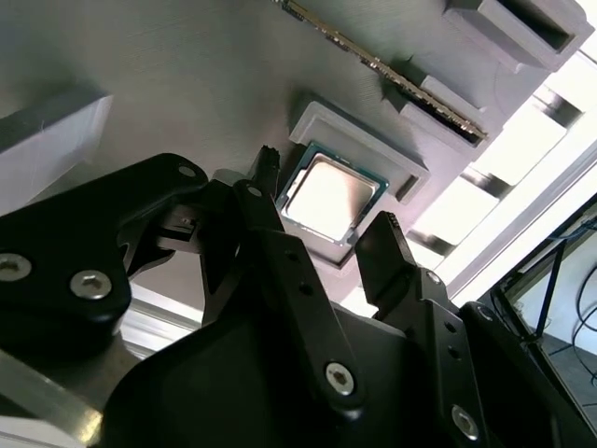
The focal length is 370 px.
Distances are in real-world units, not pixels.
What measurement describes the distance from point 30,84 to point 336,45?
12.0cm

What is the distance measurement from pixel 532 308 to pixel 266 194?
1359mm

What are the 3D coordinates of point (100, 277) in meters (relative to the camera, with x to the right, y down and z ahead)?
(-0.036, 0.010, 0.067)

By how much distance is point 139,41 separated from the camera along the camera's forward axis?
0.134 metres

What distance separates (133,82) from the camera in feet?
0.466

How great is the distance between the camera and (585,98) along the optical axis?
0.150 m

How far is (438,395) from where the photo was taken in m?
0.071

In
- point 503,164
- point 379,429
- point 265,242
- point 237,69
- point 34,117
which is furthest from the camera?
point 503,164

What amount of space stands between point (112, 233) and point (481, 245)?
0.177 metres

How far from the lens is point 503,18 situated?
10.8 cm

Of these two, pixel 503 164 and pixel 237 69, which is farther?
pixel 503 164

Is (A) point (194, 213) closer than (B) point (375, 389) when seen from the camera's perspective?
No

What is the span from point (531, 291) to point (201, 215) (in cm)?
131.8

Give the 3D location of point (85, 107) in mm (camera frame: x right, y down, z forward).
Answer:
(-78, -42, 134)

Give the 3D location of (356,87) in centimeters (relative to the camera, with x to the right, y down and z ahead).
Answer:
(2.3, -5.2, 14.2)

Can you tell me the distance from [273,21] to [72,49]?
2.99 inches

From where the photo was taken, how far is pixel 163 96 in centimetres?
14.5

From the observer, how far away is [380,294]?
0.131 metres

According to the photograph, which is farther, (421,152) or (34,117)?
(421,152)

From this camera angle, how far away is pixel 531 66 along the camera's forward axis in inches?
5.38

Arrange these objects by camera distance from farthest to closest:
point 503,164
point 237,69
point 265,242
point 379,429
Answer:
1. point 503,164
2. point 237,69
3. point 265,242
4. point 379,429

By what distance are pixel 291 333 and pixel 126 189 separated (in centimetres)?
5.5

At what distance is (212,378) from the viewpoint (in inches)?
2.40
